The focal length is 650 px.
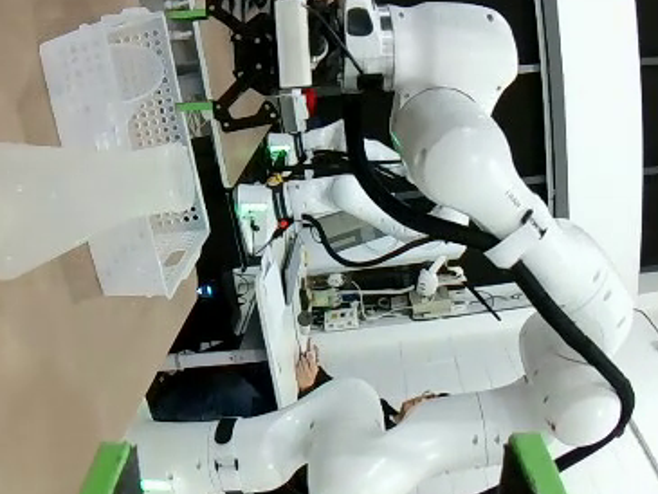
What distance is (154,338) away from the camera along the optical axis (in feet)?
2.57

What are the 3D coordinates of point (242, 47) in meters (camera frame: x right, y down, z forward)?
(-0.085, -0.197, 0.621)

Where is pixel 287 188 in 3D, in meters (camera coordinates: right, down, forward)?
(-0.132, -0.187, 2.069)

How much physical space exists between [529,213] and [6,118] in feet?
1.53

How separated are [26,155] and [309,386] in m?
2.21

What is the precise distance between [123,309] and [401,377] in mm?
4109

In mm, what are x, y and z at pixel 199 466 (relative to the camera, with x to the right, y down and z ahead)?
(-182, 306, 867)

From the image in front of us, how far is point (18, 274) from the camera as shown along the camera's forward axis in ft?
1.52

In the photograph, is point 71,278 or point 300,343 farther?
point 300,343

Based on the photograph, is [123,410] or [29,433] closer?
[29,433]

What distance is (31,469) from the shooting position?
0.46 m

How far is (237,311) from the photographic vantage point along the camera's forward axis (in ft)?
8.80

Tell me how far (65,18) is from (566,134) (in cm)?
452.4

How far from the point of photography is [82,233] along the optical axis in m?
0.42

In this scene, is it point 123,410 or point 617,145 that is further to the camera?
point 617,145

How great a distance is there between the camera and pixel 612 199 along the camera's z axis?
4.79 metres

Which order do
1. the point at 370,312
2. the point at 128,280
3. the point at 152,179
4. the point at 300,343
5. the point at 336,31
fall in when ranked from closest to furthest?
the point at 152,179 → the point at 336,31 → the point at 128,280 → the point at 300,343 → the point at 370,312

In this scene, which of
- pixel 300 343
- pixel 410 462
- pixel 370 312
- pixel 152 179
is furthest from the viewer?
pixel 370 312

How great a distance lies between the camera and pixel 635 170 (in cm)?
466.4

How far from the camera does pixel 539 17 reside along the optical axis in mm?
4432

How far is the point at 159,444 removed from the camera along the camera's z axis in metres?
0.89

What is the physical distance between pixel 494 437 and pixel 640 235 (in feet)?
15.39

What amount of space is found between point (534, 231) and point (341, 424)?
0.42m
